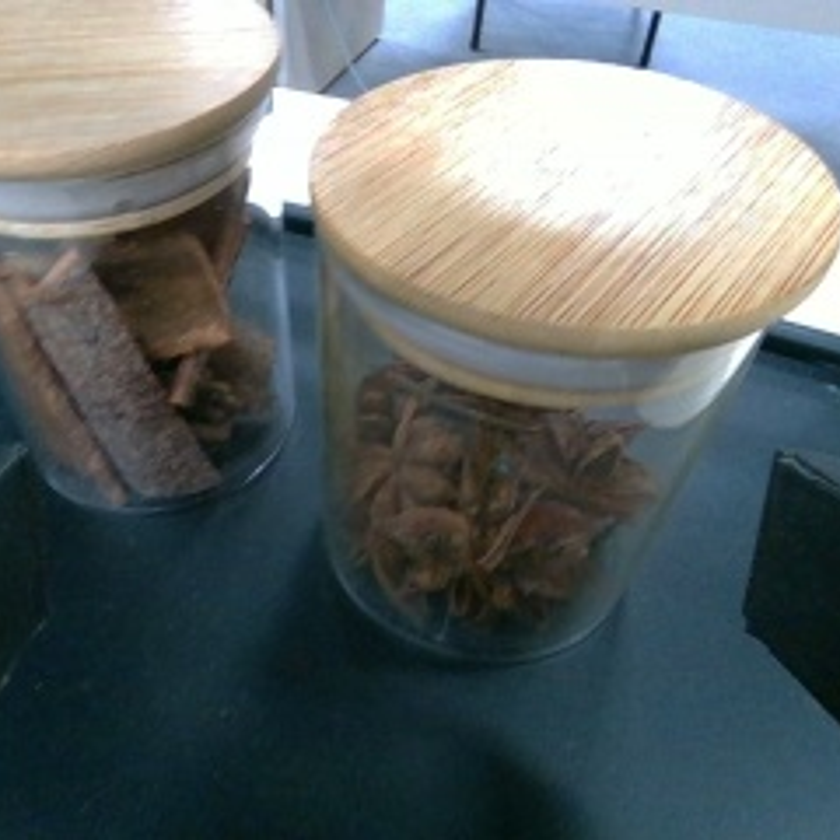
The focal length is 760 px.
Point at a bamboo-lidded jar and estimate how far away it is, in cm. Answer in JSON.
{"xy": [582, 218], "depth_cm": 9.3}
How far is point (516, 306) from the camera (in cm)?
8.2
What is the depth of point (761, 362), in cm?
19.7
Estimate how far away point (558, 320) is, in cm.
8.1
